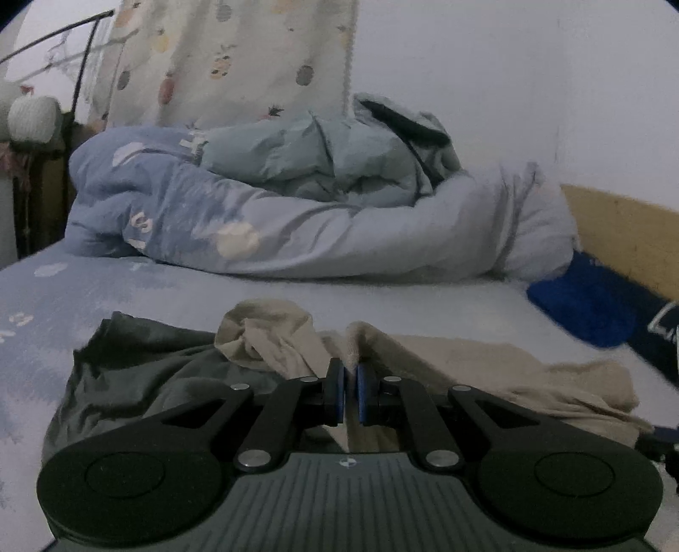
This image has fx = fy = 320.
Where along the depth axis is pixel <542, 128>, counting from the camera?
About 116.0 cm from the camera.
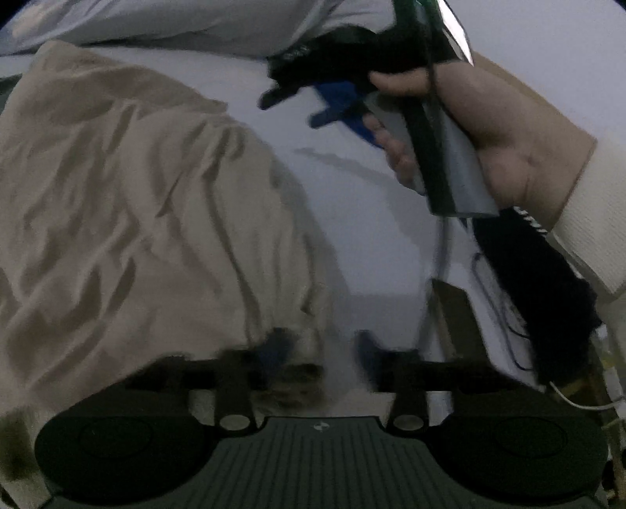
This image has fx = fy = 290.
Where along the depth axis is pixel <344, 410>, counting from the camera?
About 20.3 cm from the camera.
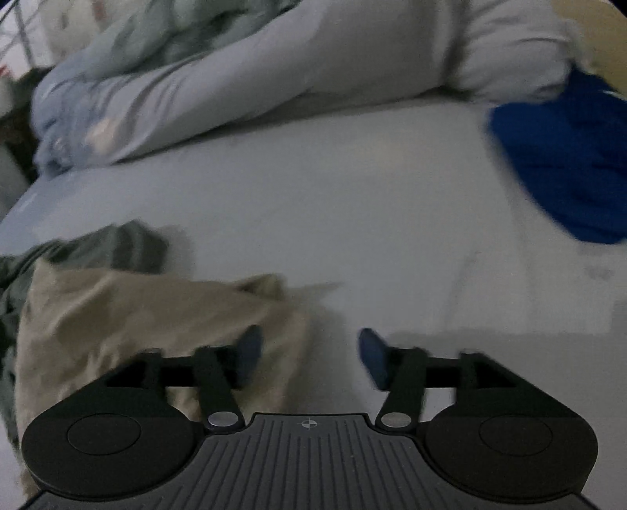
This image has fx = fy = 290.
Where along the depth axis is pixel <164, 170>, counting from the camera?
About 43.4 cm from the camera.
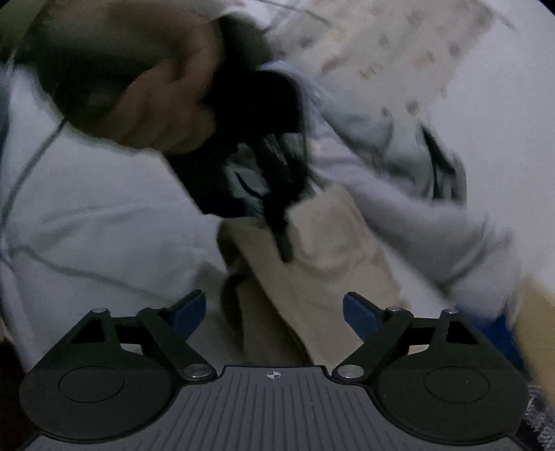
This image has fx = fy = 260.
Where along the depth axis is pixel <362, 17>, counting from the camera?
About 112.5 cm from the camera.
